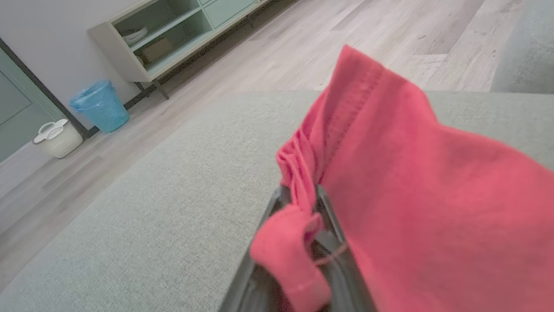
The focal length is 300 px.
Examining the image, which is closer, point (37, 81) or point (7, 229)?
point (7, 229)

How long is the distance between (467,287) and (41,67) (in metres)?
2.261

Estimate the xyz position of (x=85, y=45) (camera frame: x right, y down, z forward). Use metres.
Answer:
(-1.156, -0.665, 1.865)

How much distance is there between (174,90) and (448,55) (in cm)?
158.5

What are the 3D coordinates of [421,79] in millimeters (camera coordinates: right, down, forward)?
(477, -251, 955)

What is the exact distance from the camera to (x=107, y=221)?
349mm

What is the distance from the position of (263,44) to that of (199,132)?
163.6 centimetres

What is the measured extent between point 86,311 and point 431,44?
4.146ft

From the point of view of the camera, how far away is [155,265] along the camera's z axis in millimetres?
255

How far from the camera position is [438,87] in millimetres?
892

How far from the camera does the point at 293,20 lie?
2.057 meters

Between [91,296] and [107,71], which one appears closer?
[91,296]

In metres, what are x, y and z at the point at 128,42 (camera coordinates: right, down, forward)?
(-0.879, -0.673, 1.836)

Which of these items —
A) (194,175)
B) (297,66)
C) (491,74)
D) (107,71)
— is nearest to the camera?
(194,175)

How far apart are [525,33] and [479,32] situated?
804mm

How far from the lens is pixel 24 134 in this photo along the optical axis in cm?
222.0

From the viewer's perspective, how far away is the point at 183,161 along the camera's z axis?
384 millimetres

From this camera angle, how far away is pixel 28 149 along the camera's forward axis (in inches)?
94.03

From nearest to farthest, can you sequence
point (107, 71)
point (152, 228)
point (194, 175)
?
point (152, 228) → point (194, 175) → point (107, 71)

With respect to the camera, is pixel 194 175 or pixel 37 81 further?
pixel 37 81

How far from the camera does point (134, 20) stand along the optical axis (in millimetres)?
1914

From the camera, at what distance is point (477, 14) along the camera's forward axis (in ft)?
3.711

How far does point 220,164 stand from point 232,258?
0.443ft
